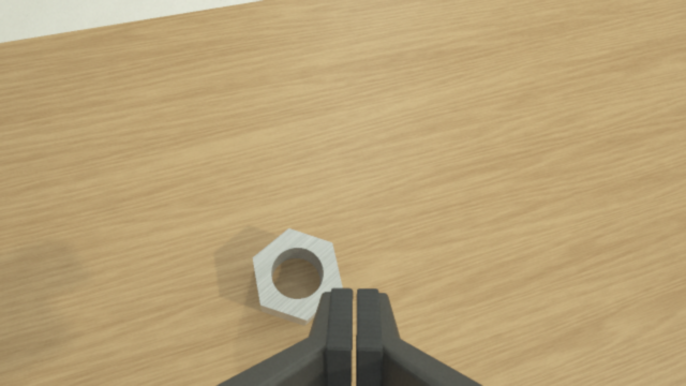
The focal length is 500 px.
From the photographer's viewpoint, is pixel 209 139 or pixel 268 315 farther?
pixel 209 139

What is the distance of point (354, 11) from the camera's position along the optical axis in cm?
32.3

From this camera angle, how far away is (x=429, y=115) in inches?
11.84

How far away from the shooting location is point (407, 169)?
0.28m

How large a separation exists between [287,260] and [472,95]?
0.500 feet

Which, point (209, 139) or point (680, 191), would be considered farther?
point (680, 191)

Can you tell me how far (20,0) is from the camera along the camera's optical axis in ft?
4.13

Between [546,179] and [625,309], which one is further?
[546,179]

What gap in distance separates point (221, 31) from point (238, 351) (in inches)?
7.33

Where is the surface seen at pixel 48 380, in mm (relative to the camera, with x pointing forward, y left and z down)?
(224, 131, 83)

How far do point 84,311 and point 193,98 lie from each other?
125 millimetres

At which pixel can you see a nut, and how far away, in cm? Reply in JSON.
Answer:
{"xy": [288, 251], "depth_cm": 24.3}

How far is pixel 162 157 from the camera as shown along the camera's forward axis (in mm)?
270

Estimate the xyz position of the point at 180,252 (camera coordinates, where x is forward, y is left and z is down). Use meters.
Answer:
(0.252, 0.081, 0.030)

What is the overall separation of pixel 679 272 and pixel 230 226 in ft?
0.82

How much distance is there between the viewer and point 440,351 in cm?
25.0

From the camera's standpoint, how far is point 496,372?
25.0 cm

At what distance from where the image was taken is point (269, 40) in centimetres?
30.6
